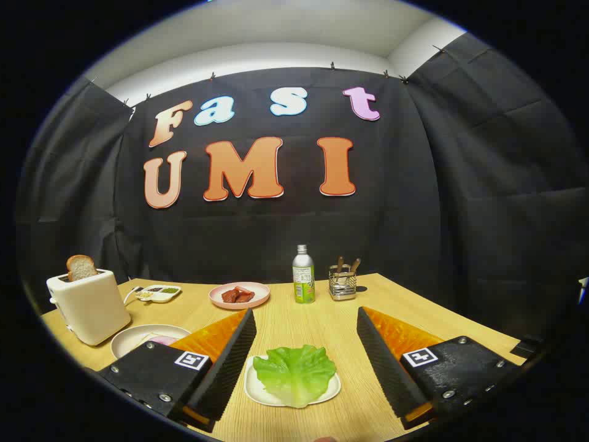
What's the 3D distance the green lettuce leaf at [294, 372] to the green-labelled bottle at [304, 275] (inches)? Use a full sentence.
From the green lettuce leaf at [294, 372] to the green-labelled bottle at [304, 275] it is 14.8 inches.
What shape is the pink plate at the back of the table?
The pink plate is round.
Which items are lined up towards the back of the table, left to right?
Toaster, white device, pink plate, bottle, metal holder
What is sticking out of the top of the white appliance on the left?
Bread
